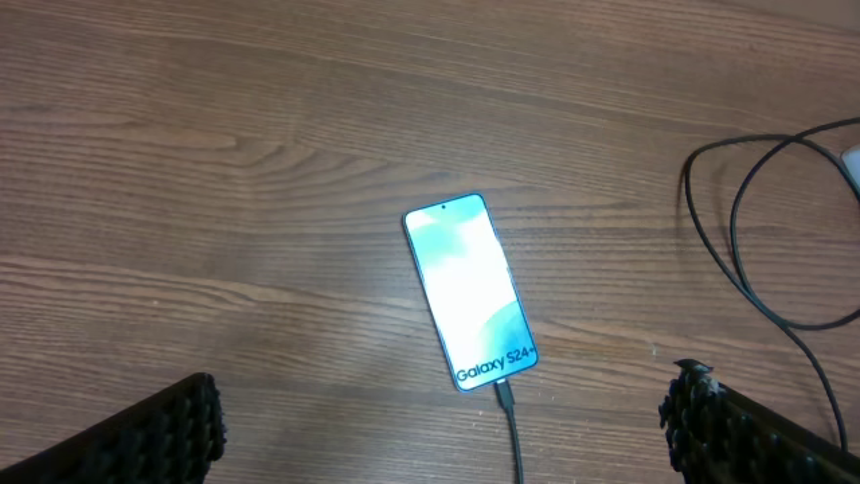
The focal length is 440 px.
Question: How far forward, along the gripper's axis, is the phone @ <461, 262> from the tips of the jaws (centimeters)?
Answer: The along-axis distance from the fingertips to the phone @ <461, 262> works out to 25.8 centimetres.

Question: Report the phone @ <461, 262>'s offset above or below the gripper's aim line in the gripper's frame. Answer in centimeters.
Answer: For the arm to point straight at the phone @ <461, 262>, its up/down shift in the end effector's frame is 10.8 centimetres down.

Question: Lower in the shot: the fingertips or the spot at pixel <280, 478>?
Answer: In the shot, the spot at pixel <280, 478> appears lower than the fingertips.

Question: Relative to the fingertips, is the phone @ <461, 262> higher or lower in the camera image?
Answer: In the camera image, the phone @ <461, 262> appears higher than the fingertips.

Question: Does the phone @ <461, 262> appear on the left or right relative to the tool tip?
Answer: With respect to the fingers, the phone @ <461, 262> is located on the right.

